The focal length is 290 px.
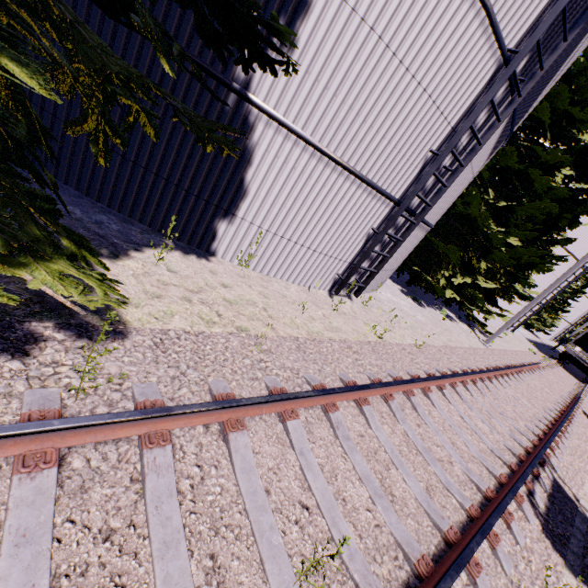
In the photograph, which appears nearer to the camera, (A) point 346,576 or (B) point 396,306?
(A) point 346,576

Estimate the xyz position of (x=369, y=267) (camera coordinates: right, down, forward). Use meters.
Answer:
(2.16, -0.75, 8.38)

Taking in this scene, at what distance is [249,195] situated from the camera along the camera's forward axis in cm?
549

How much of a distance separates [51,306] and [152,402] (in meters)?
1.67

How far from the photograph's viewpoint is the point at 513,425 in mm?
7344

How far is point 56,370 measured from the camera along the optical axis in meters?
2.59

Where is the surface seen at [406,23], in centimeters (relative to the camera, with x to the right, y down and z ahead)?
(173, -415, 451)

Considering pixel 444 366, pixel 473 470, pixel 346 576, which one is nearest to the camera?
pixel 346 576

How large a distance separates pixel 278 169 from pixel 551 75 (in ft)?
24.3

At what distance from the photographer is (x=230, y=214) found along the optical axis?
563 centimetres

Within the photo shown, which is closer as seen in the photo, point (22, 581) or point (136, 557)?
point (22, 581)

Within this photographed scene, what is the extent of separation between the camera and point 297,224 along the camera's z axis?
6.13 m

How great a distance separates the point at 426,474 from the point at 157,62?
709 centimetres

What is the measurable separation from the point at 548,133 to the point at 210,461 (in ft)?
49.3

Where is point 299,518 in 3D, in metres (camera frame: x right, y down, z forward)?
(0.06, 2.09, 2.73)

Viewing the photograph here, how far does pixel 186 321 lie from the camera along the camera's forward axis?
163 inches

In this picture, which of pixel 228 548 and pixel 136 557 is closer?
pixel 136 557

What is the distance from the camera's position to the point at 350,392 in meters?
4.39

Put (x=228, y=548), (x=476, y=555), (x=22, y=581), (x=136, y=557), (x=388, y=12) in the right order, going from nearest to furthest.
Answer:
(x=22, y=581), (x=136, y=557), (x=228, y=548), (x=476, y=555), (x=388, y=12)

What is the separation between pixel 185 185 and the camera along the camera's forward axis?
5.20 m

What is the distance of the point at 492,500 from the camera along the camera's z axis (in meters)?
4.37

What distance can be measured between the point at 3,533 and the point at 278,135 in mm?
5448

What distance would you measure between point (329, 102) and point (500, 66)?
364 centimetres
